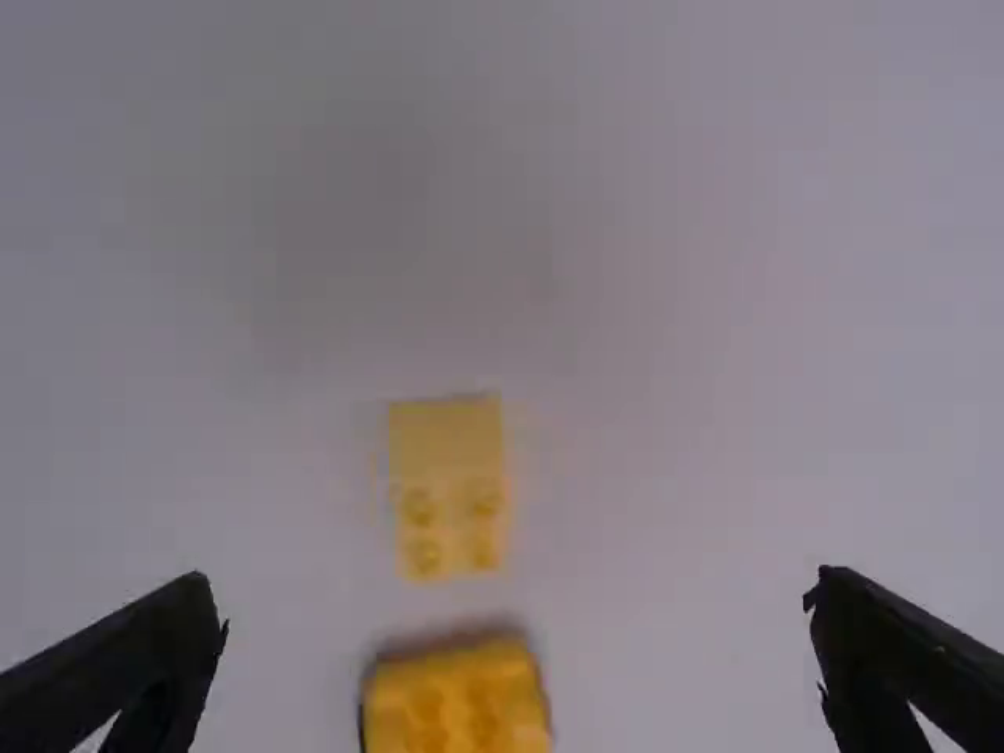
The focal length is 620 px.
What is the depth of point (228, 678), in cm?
19.5
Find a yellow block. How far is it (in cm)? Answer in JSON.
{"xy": [447, 488], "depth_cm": 16.7}
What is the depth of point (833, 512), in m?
0.225
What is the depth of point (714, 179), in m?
0.173
